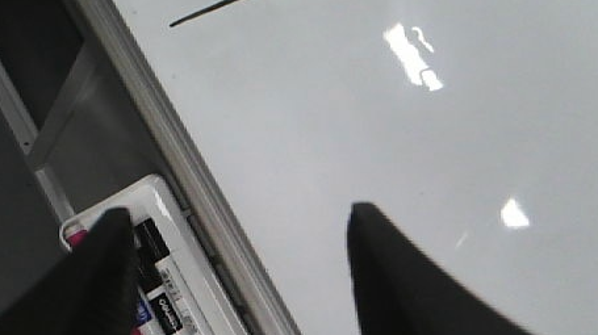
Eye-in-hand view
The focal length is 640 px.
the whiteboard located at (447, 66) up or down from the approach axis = down
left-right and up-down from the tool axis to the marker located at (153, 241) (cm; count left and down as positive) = (6.8, 21.2)
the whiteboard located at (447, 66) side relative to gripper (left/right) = right
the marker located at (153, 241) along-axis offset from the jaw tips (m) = 0.307
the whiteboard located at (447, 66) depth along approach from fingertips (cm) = 18.6
